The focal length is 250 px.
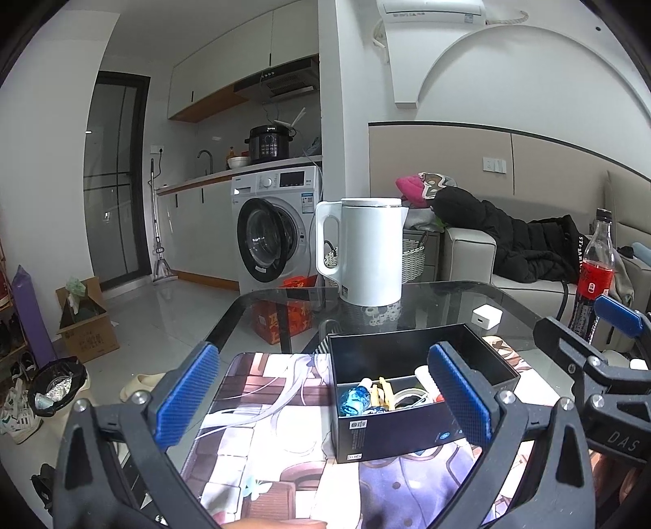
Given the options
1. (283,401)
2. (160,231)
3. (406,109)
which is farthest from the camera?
(160,231)

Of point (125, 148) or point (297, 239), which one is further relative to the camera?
point (125, 148)

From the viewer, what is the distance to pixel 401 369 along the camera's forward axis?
289 mm

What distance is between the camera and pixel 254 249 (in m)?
1.459

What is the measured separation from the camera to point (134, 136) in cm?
162.7

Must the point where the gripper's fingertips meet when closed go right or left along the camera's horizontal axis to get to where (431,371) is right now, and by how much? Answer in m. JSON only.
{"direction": "right", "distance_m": 0.051}

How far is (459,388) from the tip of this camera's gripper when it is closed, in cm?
7.5

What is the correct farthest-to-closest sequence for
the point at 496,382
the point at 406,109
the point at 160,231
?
1. the point at 160,231
2. the point at 406,109
3. the point at 496,382

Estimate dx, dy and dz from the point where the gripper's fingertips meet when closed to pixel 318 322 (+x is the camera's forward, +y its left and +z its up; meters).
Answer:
(0.340, 0.010, -0.063)

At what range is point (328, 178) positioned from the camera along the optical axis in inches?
48.79

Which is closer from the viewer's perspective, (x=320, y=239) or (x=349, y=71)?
(x=320, y=239)

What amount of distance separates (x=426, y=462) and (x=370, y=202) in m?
0.434

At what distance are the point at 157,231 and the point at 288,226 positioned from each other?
5.306 ft

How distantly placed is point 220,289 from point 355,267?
1631 mm

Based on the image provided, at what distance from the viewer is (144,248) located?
1.967m

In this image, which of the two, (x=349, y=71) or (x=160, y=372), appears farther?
(x=349, y=71)

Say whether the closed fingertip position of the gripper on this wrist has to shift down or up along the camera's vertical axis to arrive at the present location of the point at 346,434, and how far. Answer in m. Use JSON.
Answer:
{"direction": "down", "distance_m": 0.093}

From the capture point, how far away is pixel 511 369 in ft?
0.587

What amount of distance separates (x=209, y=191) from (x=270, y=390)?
1777 millimetres

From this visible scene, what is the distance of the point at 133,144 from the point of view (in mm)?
1642

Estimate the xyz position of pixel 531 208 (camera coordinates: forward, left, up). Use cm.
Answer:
(122.2, -140.3, 42.0)

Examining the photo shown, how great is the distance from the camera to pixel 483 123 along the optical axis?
4.055ft

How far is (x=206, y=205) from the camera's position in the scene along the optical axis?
1736mm

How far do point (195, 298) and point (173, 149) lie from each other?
1.637m

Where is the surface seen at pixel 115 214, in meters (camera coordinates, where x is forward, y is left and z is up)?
(1.645, 1.901, 0.513)

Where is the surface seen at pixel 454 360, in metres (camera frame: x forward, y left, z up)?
(0.087, -0.053, -0.037)

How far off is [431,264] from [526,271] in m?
0.549
